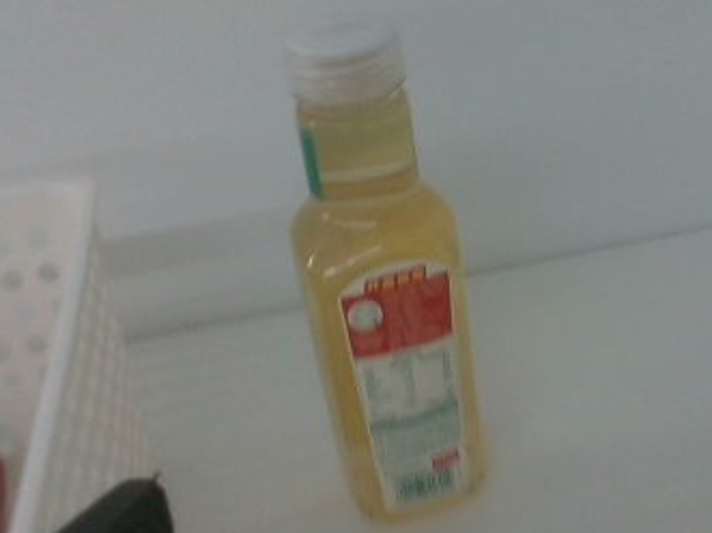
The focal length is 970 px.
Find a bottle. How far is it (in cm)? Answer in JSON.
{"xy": [377, 246], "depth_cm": 35.6}
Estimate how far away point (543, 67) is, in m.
0.527
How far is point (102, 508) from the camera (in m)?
0.107
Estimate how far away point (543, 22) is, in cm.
51.2
